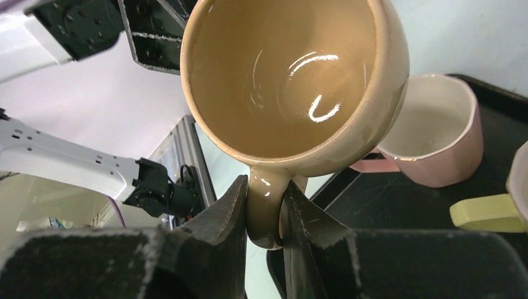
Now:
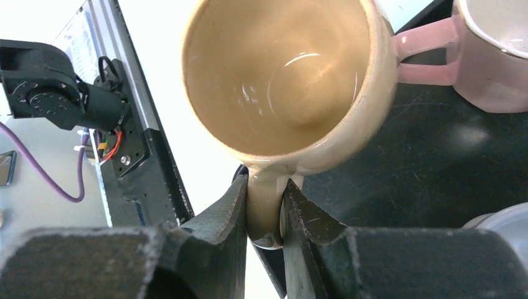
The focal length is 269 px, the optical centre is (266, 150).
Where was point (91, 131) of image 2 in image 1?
[171, 218]
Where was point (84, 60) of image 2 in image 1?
[170, 167]
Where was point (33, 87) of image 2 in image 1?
[144, 189]
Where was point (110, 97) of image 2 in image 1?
[186, 192]
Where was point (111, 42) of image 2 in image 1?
[189, 154]
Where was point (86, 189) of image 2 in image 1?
hidden
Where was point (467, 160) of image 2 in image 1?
[430, 223]
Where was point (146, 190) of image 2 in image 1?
hidden
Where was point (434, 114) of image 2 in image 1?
[404, 191]
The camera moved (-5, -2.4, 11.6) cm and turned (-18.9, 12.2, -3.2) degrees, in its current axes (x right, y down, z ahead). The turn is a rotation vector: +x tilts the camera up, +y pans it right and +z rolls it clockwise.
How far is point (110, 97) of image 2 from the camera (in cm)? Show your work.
Match in image 1: (186, 192)
Lens distortion: small
Corrected for the turn = (186, 192) rotated by (18.9, -12.2, 3.2) degrees = (117, 95)
Disparity in x = 117 - 110 = 7 px, too small to triangulate
Depth by eye ≈ 38.6 cm
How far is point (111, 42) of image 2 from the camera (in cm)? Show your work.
Match in image 1: (189, 154)
Lens distortion: small
Corrected for the turn = (189, 154) rotated by (18.9, -12.2, 3.2) degrees = (117, 51)
Disparity in y = 51 - 42 = 9 px, too small to triangulate
Depth by eye ≈ 47.7 cm
